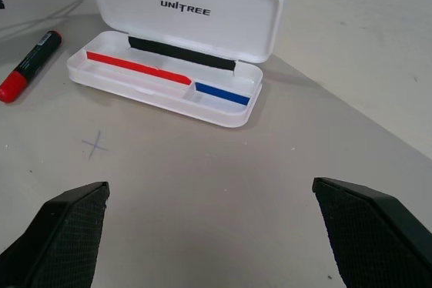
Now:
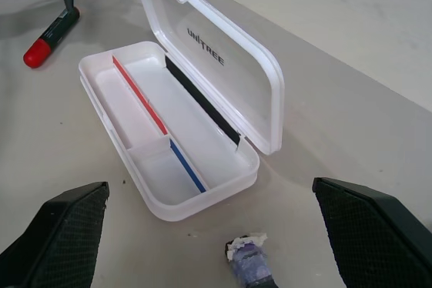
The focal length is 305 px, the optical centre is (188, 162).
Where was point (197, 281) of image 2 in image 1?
out of view
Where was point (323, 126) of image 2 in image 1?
hidden
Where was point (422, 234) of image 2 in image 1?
on the gripper
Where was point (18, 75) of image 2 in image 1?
out of view
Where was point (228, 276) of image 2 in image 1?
out of view
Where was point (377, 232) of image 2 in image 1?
on the gripper
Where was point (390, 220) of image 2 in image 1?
on the gripper
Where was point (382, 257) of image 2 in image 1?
on the gripper
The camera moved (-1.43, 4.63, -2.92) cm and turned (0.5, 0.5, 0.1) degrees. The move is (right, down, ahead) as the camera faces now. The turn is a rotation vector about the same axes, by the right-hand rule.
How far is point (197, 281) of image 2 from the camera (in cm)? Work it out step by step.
In image 1: out of view, so can't triangulate
Depth ~ 18.3 cm
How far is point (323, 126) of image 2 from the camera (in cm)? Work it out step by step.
In image 1: hidden, so can't triangulate
Depth ~ 27.4 cm
